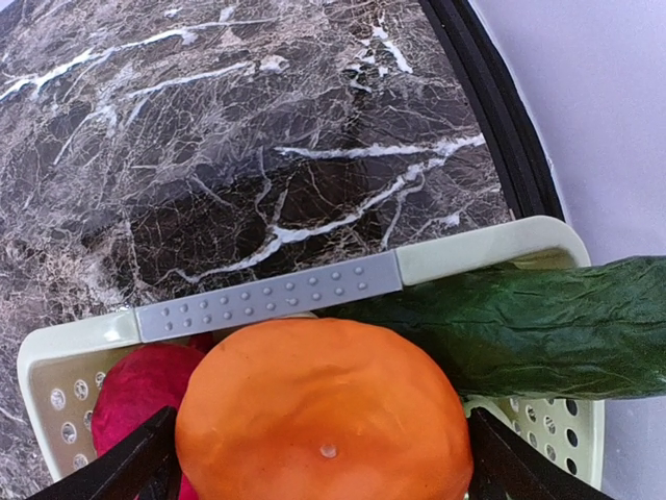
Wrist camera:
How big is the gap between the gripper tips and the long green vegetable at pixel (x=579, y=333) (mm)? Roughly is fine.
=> around 72 millimeters
